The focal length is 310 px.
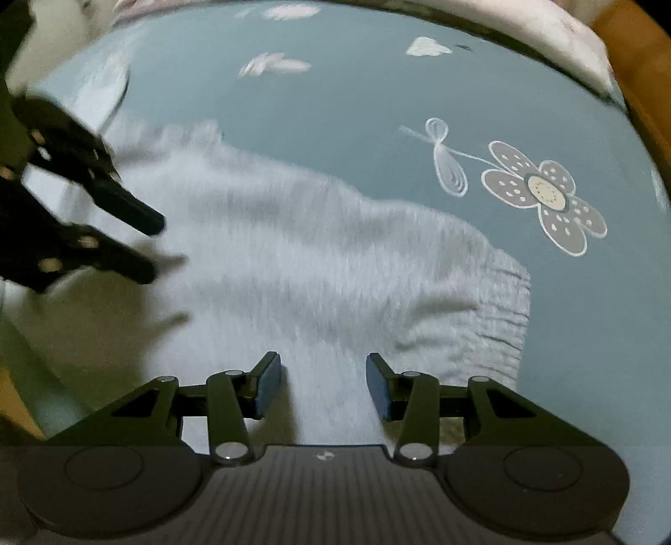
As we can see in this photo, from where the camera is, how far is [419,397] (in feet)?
0.264

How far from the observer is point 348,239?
17.8 centimetres

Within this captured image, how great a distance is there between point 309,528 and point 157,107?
1.646ft

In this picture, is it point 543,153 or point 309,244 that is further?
point 543,153

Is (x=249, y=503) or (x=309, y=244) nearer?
(x=249, y=503)

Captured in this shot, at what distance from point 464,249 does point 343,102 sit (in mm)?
269

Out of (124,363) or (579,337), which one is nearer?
(124,363)

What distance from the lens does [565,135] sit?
330mm

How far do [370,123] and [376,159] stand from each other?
0.069 m

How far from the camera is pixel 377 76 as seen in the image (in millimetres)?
373

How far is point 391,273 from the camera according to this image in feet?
0.536

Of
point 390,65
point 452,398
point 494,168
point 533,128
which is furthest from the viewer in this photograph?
point 390,65

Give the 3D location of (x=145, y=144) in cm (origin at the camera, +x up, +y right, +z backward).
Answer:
(16.4, -20.7, -28.9)

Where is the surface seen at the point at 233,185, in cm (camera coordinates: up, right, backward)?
(7.9, -7.2, -23.0)

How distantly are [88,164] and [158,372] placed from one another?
0.462 ft

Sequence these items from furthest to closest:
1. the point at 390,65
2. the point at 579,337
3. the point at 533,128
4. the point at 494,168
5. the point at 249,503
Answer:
the point at 390,65 → the point at 533,128 → the point at 494,168 → the point at 579,337 → the point at 249,503

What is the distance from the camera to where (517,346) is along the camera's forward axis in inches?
5.82

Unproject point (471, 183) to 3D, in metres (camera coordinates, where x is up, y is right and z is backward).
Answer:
(0.099, 0.141, -0.265)

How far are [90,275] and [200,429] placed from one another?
16.7 cm

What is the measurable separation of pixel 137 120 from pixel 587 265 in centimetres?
57.8

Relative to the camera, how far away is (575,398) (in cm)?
16.5

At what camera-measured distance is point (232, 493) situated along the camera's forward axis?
1.73 inches

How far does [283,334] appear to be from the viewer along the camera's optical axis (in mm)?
161
